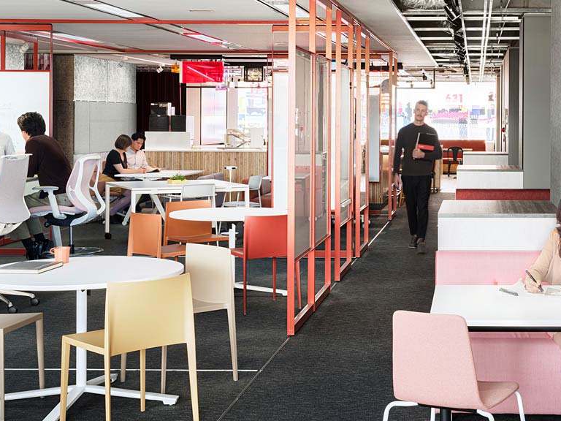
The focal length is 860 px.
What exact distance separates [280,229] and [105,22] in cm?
514

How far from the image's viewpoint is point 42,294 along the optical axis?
25.7 ft

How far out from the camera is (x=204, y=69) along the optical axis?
1691 cm

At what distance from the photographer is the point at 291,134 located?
595 centimetres

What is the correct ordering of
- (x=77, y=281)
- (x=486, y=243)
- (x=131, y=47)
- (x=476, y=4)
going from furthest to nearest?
(x=131, y=47), (x=476, y=4), (x=486, y=243), (x=77, y=281)

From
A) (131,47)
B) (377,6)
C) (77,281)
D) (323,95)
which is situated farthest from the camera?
(131,47)

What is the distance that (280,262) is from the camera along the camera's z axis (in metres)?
9.91

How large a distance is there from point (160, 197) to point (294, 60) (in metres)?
8.73

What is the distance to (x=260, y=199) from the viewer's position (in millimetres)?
11883

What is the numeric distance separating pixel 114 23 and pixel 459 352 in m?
8.79

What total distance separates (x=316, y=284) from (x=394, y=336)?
5073mm

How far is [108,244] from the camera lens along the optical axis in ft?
37.1

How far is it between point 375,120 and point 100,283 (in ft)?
36.1

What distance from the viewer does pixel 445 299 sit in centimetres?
386

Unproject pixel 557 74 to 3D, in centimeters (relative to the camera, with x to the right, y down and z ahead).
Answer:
(184, -90, 570)

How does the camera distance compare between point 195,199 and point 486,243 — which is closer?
point 486,243

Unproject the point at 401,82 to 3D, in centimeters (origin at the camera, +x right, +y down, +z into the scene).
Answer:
(415, -438, 2960)

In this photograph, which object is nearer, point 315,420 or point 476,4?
point 315,420

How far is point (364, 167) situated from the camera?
1076cm

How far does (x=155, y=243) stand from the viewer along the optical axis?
22.0 ft

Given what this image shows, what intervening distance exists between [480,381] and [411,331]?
0.57 meters

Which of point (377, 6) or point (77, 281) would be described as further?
point (377, 6)

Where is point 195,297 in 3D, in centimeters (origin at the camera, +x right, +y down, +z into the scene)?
(-50, 51, 506)
